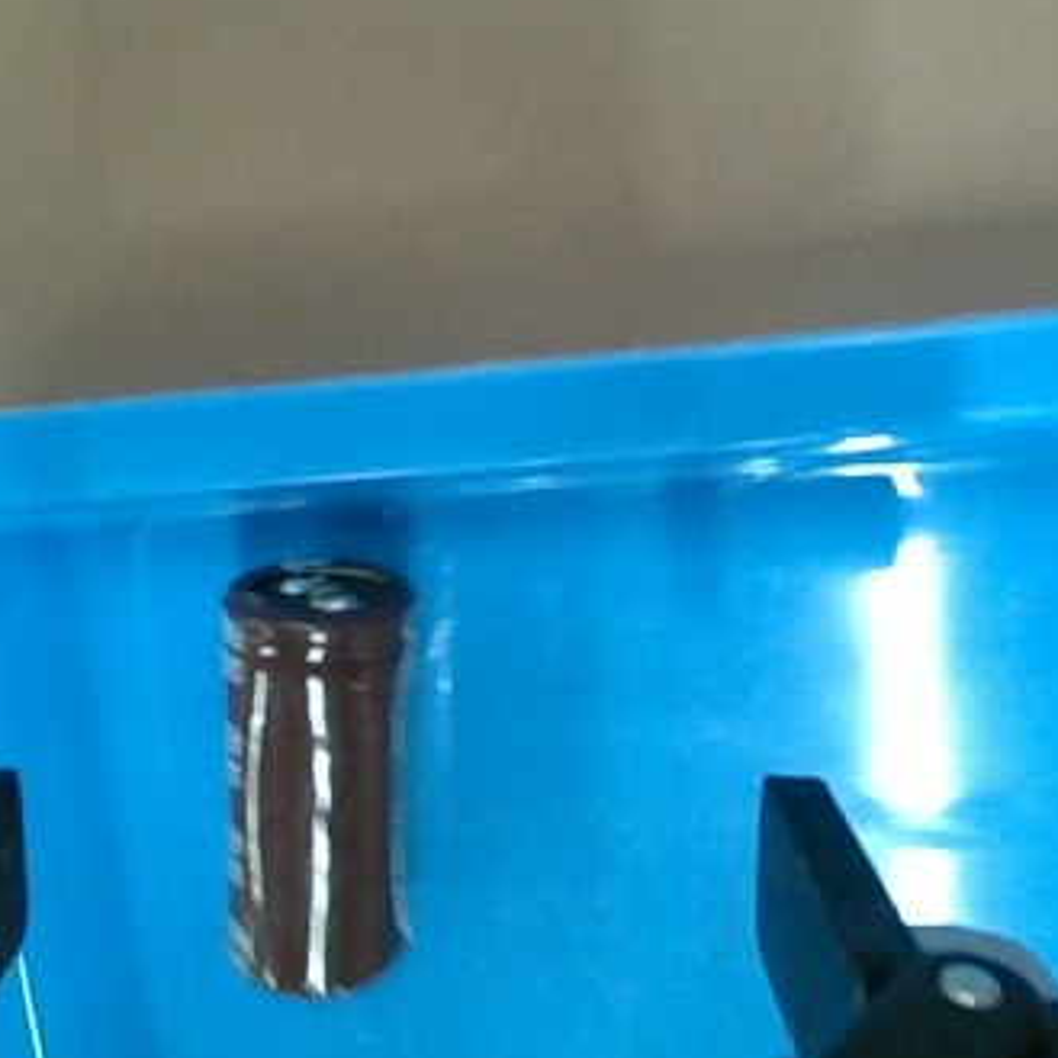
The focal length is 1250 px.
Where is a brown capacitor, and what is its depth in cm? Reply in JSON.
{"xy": [316, 783], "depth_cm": 18.8}
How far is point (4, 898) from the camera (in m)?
0.145
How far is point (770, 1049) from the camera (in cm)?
20.7
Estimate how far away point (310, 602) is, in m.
0.191
